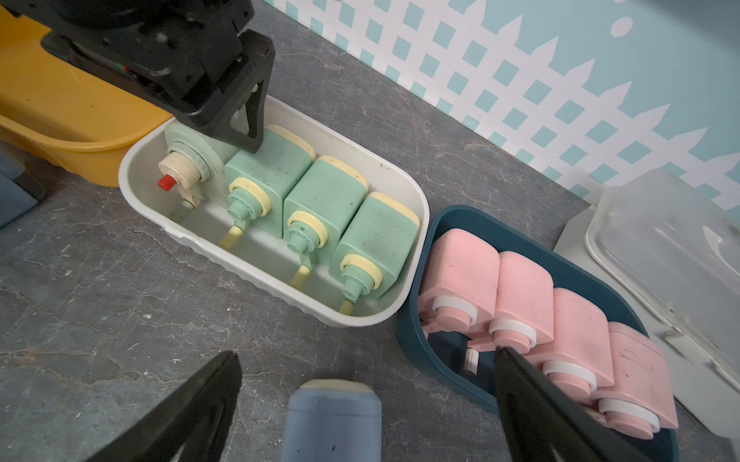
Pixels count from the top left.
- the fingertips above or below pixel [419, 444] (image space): above
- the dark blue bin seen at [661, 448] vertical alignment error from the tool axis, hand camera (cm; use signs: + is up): -14
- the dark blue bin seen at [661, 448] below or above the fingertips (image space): below
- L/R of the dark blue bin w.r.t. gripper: right
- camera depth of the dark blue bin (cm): 20
